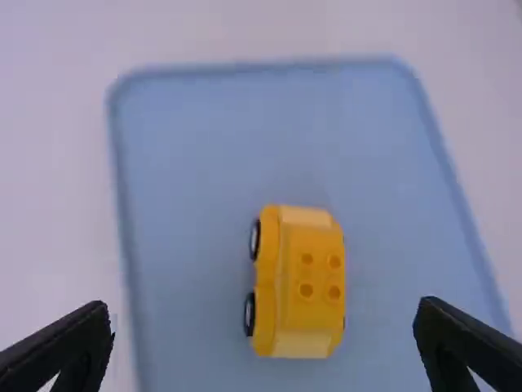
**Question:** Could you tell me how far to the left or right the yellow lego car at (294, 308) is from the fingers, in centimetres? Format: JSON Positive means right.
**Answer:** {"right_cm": 1.7}

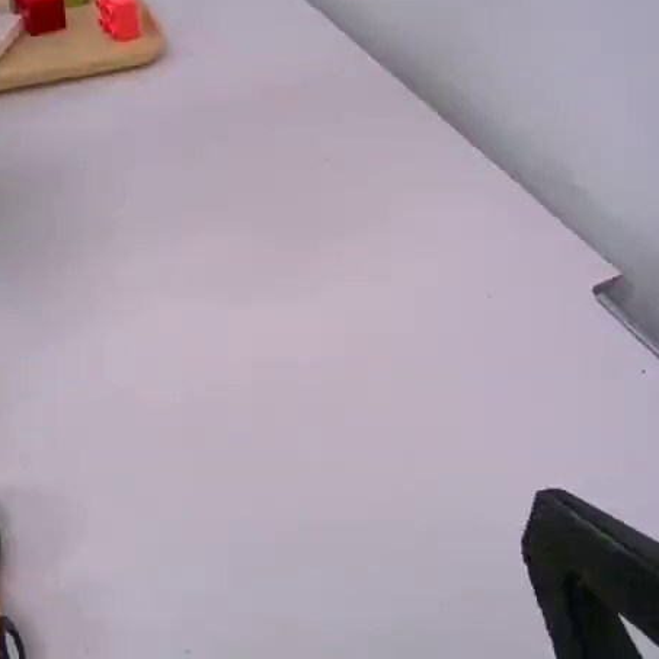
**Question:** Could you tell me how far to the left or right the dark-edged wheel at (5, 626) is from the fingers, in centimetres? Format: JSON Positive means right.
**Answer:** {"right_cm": -8.6}

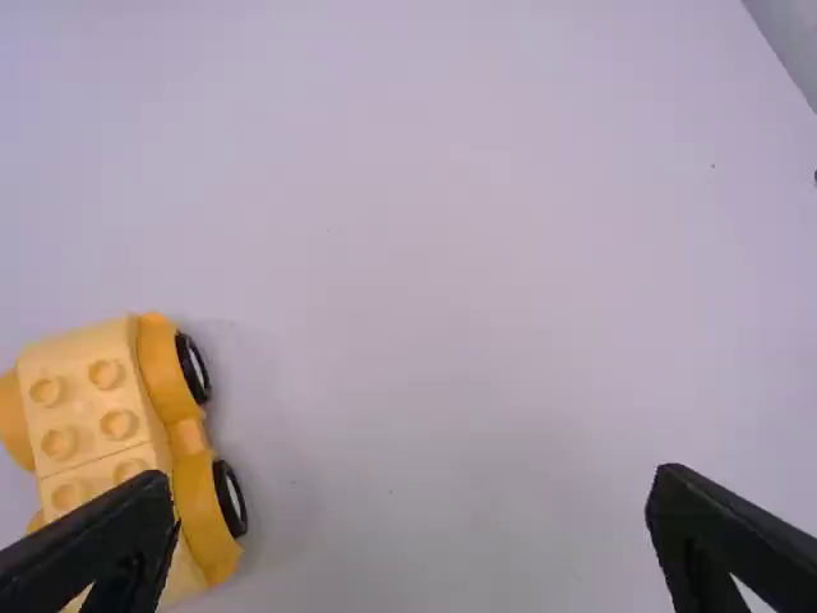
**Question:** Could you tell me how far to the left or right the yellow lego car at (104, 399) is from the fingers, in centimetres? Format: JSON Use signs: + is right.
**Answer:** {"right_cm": -9.4}

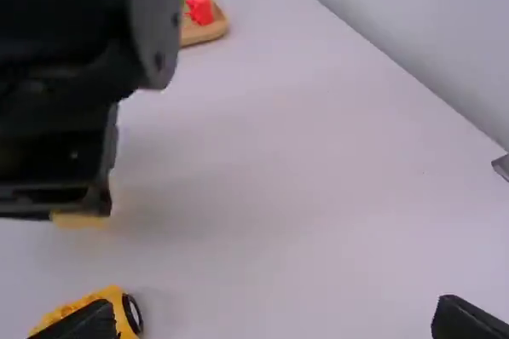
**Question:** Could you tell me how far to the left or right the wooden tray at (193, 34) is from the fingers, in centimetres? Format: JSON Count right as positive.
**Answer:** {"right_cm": -10.9}

